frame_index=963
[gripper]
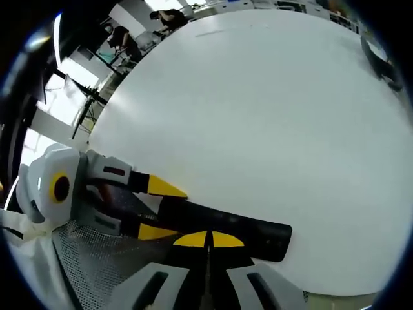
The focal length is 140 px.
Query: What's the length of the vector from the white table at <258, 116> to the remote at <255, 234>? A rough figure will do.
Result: 137 mm
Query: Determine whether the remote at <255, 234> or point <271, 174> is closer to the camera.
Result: The remote at <255, 234>
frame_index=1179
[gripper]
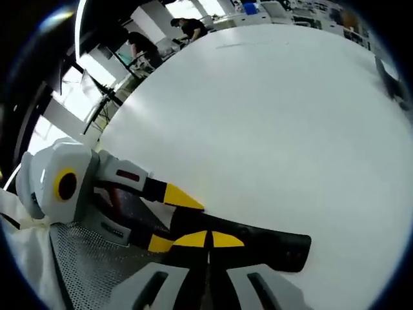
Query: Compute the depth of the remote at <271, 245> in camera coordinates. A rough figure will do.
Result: 96 mm
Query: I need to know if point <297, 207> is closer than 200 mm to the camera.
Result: Yes
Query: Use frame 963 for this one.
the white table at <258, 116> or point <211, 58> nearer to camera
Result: The white table at <258, 116>
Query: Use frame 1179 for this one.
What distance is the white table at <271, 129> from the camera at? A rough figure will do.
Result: 161 mm
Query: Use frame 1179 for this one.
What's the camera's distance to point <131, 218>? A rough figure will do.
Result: 129 mm
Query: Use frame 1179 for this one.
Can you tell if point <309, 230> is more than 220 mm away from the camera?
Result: No
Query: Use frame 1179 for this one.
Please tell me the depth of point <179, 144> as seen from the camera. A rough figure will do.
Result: 225 mm
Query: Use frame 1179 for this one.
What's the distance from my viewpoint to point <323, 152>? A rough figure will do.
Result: 117 mm
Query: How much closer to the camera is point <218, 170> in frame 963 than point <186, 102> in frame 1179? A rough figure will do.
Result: 118 mm
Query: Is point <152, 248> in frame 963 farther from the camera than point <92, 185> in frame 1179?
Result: Yes
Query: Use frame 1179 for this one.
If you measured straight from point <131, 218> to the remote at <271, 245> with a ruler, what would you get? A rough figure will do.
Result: 147 mm
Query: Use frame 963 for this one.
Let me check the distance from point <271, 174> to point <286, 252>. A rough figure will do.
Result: 86 mm
